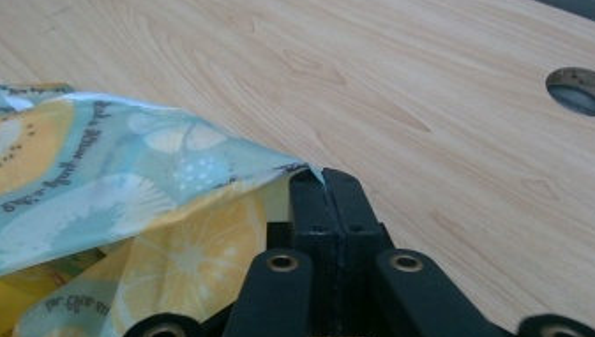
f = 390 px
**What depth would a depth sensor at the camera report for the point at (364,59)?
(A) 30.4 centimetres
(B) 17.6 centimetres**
(A)

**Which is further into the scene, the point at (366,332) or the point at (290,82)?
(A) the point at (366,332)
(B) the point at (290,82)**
(B)

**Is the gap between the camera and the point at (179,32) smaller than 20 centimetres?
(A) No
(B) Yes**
(A)

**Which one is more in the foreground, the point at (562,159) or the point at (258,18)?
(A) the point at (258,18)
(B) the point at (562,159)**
(B)

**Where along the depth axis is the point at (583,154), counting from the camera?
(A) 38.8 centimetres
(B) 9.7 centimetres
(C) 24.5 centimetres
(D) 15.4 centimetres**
(C)

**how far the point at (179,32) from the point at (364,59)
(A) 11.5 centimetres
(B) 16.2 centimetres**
(B)

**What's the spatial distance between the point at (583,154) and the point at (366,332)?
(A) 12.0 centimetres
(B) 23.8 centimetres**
(B)

